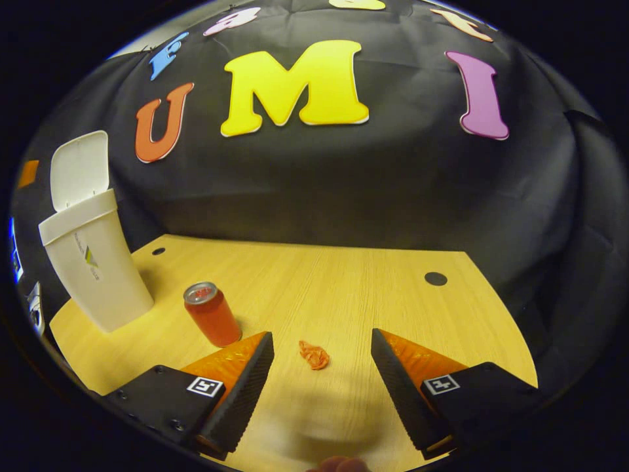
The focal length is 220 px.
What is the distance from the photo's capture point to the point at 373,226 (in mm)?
503

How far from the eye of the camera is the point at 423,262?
464 millimetres

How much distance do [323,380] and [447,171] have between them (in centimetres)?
50.5

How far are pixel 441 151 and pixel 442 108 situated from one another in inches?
4.64

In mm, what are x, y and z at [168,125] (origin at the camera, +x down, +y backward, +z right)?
(-390, -439, -456)

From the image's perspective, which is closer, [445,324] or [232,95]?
[445,324]

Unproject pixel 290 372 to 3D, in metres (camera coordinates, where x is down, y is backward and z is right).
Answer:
(0.203, -0.222, -0.034)

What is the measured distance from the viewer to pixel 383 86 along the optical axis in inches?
12.68

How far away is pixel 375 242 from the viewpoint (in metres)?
0.53

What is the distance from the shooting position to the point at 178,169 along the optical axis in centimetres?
49.5

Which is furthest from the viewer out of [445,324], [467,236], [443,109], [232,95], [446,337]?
[467,236]

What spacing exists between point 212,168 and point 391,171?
1.449 ft

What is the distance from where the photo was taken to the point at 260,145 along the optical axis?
43.5 cm

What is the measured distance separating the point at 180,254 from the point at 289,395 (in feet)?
1.73

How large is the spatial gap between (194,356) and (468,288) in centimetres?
53.7

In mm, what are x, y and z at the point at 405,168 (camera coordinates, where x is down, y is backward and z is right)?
(-167, -404, 195)

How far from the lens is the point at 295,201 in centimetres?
49.8

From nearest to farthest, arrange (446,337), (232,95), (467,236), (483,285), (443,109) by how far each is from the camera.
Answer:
(446,337)
(443,109)
(483,285)
(232,95)
(467,236)

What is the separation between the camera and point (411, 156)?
1.264ft

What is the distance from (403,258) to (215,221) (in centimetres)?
53.8

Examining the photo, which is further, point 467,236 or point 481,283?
point 467,236

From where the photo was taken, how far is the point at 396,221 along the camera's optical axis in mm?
483
